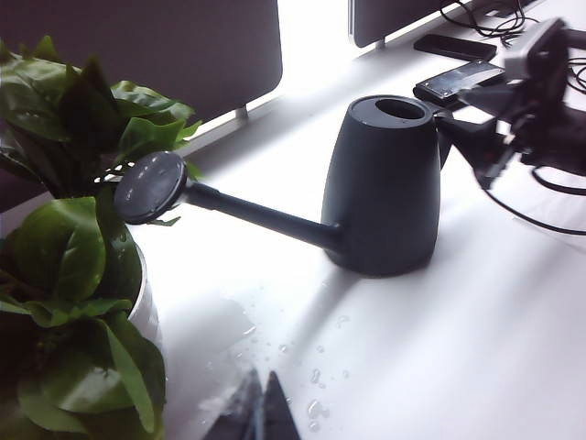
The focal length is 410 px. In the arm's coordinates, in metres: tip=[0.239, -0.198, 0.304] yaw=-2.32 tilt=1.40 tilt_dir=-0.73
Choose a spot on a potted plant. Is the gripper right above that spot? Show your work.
Potted plant: pixel (82, 376)
Spot straight below the gripper: below the picture
Offset right in the picture ~ -0.095 m
Offset up in the picture ~ 0.049 m
Picture right, in the arm's axes = (cos(yaw), sin(yaw)) = (cos(-2.32), sin(-2.32)) = (-0.681, -0.732)
Picture up, in the arm's axes = (-sin(yaw), cos(yaw)) = (0.732, -0.681)
Move = offset right * picture right + offset up * picture up = -0.095 * (-0.681, -0.732) + 0.049 * (0.732, -0.681) = (0.101, 0.036) m
Target = tip + move = (0.239, -0.198) + (0.101, 0.036) = (0.340, -0.162) m
Distance to move = sqrt(0.101**2 + 0.036**2) = 0.107 m
Lined up (within 0.02 m)? 0.107 >= 0.02, so no
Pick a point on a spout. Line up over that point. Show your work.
Spout: pixel (324, 236)
Spot straight below the gripper: below the picture
Offset right in the picture ~ 0.008 m
Offset up in the picture ~ 0.279 m
Picture right, in the arm's axes = (cos(yaw), sin(yaw)) = (cos(-2.32), sin(-2.32)) = (-0.681, -0.732)
Picture up, in the arm's axes = (-sin(yaw), cos(yaw)) = (0.732, -0.681)
Move = offset right * picture right + offset up * picture up = 0.008 * (-0.681, -0.732) + 0.279 * (0.732, -0.681) = (0.199, -0.196) m
Target = tip + move = (0.239, -0.198) + (0.199, -0.196) = (0.438, -0.394) m
Distance to move = sqrt(0.199**2 + (-0.196)**2) = 0.279 m
Lined up before moving (within 0.02 m)? 0.279 >= 0.02, so no
